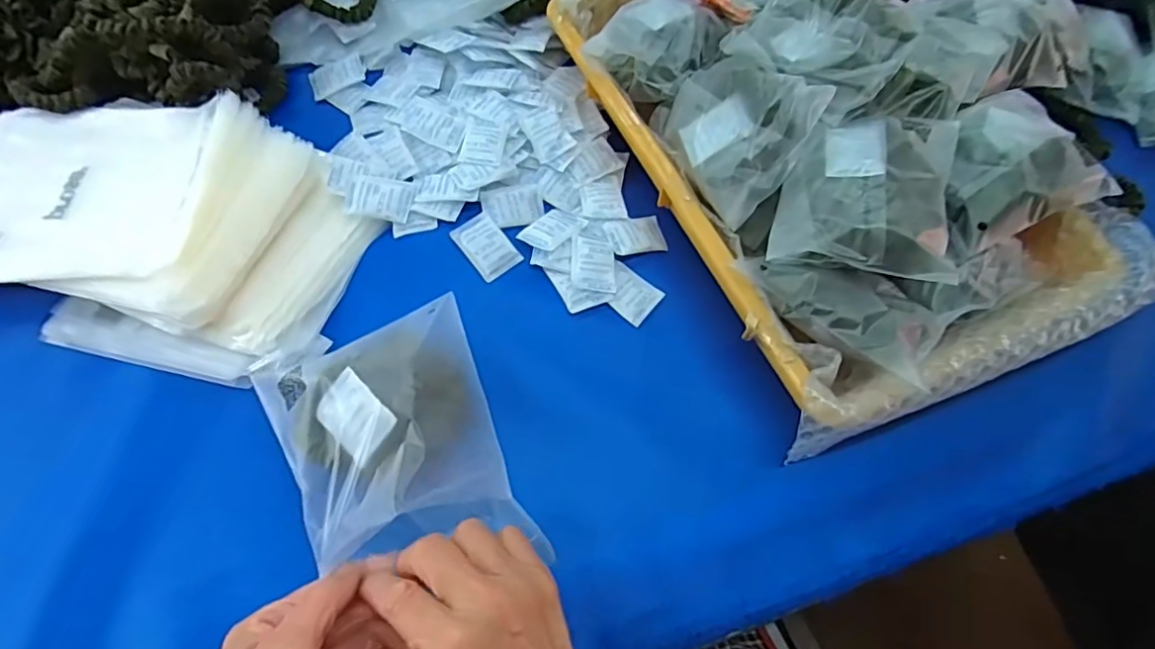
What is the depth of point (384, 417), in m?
0.287
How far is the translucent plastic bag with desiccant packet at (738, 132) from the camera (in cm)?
37.0
